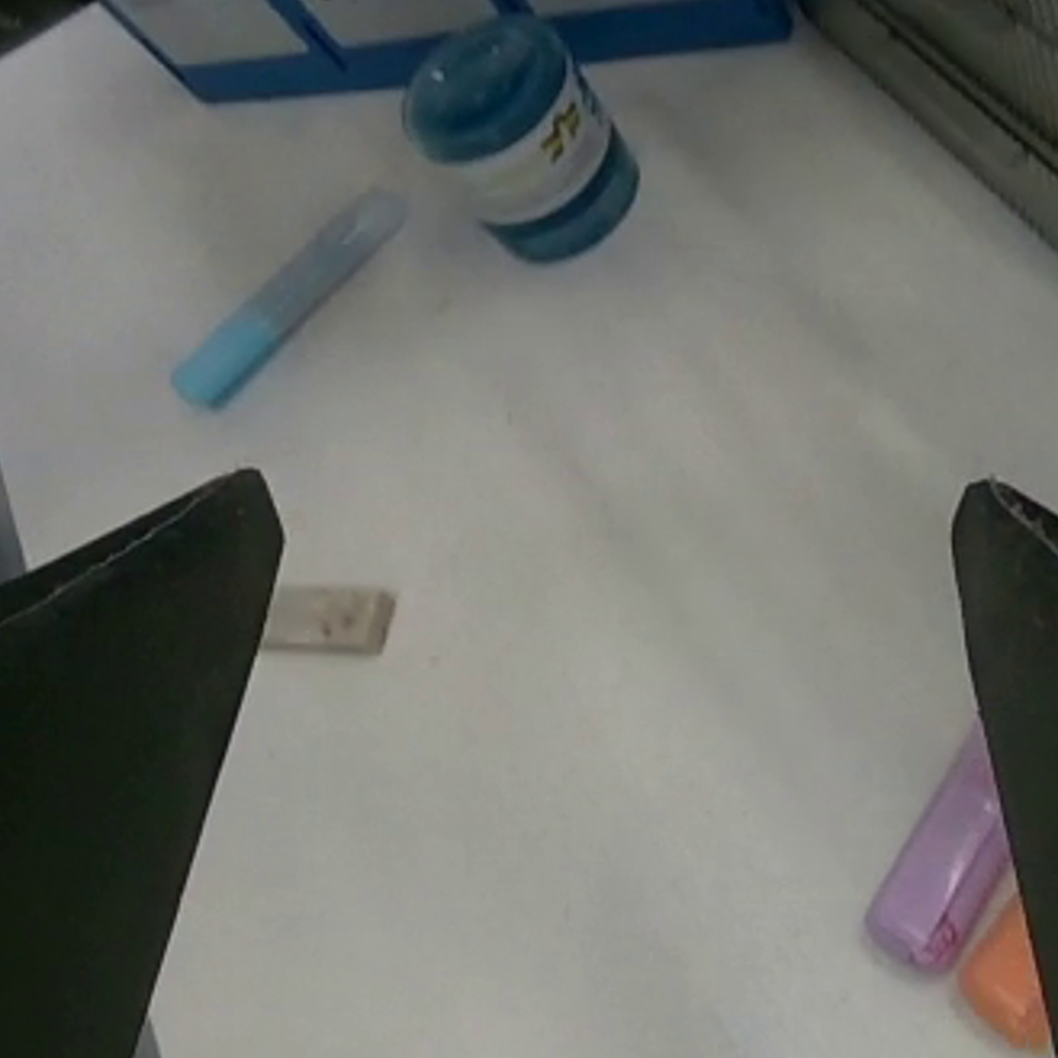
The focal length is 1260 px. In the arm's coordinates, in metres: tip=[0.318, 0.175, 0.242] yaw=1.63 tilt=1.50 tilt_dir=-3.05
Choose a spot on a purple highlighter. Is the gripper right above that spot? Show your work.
Purple highlighter: pixel (956, 866)
Going straight down, the gripper lands at: (949, 883)
Gap right in the picture ≈ 0.002 m
Gap up in the picture ≈ 0.004 m
Picture right, in the arm's axes = (cos(yaw), sin(yaw)) = (cos(1.63), sin(1.63)) = (-0.059, 0.998)
Picture up, in the arm's axes = (-sin(yaw), cos(yaw)) = (-0.998, -0.059)
Move = gap right · picture right + gap up · picture up = 0.002 · (-0.059, 0.998) + 0.004 · (-0.998, -0.059) = (-0.004, 0.002) m
Target = tip + move = (0.318, 0.175) + (-0.004, 0.002) = (0.314, 0.177) m
Length of the move = √((-0.004)² + 0.002²) = 0.004 m
Lined up (within 0.02 m)? 0.004 < 0.02, so yes
